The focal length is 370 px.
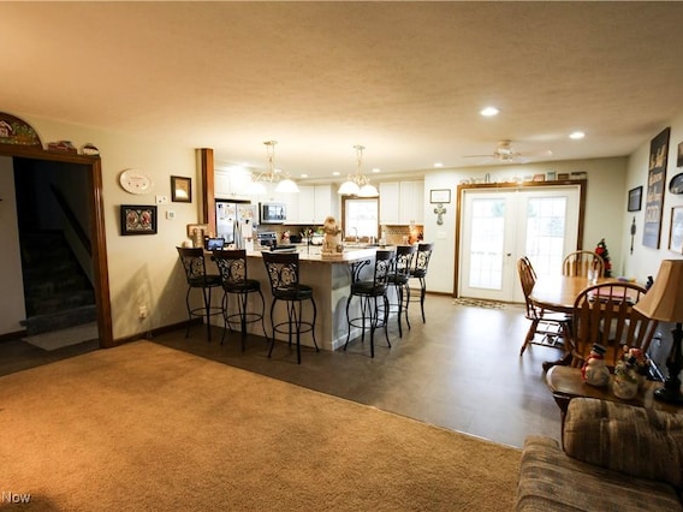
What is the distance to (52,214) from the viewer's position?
606 cm

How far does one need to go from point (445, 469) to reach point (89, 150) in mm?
4359

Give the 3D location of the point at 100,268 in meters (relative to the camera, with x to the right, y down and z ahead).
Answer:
(-2.63, 0.14, 4.09)

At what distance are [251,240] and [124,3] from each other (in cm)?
475

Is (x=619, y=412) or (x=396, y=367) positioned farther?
(x=396, y=367)

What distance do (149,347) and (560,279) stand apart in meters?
4.71

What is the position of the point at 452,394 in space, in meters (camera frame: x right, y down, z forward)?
(0.91, 1.14, 3.02)

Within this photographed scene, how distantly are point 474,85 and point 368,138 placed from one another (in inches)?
70.3

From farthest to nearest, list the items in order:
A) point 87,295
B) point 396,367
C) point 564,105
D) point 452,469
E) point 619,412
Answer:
1. point 87,295
2. point 396,367
3. point 564,105
4. point 452,469
5. point 619,412

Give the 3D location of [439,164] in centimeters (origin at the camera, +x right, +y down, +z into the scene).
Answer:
(165, -154, 618)

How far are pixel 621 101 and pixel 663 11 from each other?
4.86 ft

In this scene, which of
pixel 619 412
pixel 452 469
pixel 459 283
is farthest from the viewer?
pixel 459 283

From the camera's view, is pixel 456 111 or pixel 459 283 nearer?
pixel 456 111

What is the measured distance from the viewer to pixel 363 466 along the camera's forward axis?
7.05 feet

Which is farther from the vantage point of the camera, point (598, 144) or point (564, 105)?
point (598, 144)

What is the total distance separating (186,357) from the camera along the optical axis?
391cm

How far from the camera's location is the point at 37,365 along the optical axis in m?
3.73

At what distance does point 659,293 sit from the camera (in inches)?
64.2

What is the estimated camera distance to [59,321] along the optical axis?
4.98 m

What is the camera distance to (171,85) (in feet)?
8.78

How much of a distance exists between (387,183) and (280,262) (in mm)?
4372

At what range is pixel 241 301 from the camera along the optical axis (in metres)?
4.74

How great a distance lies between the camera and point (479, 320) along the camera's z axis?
17.3ft
